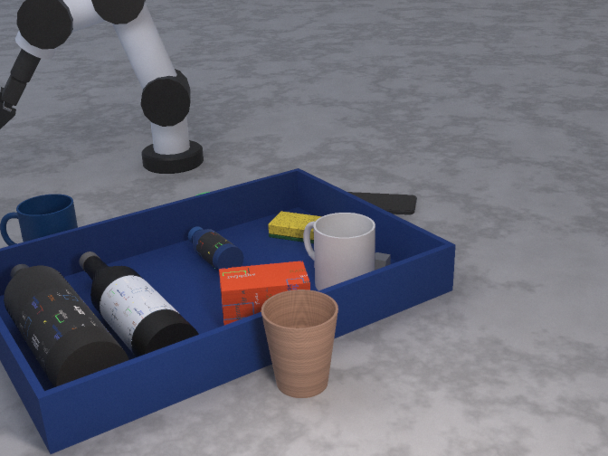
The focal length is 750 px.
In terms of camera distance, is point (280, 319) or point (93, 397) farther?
point (280, 319)

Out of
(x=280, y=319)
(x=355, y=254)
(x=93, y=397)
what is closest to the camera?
(x=93, y=397)

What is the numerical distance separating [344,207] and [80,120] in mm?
995

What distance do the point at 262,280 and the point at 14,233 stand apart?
580 millimetres

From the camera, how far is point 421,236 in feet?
3.695

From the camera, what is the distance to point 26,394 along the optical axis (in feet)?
2.776

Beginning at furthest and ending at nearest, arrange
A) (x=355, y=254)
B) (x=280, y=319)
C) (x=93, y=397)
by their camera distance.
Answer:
1. (x=355, y=254)
2. (x=280, y=319)
3. (x=93, y=397)

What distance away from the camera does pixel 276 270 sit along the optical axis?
3.363 feet

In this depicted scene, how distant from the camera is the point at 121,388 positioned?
0.837 meters

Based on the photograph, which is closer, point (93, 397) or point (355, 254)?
point (93, 397)

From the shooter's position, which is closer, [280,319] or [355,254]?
[280,319]

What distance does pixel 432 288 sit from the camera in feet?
3.560

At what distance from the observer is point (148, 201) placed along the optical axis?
4.781ft

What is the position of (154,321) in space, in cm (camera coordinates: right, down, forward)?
(-18.2, 11.4, 91.0)

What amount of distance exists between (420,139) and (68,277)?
0.898 m

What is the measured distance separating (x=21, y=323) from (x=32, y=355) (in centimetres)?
5.8

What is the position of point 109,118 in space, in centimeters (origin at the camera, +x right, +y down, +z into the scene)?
(-51.8, -29.0, 198.1)

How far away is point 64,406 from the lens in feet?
2.633

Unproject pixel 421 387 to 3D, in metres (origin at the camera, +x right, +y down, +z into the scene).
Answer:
(0.140, 0.191, 0.906)

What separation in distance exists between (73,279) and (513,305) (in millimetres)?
664

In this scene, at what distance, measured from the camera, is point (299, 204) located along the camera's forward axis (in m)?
1.396

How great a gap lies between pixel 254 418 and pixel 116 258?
0.469 metres

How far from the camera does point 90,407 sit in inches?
32.34
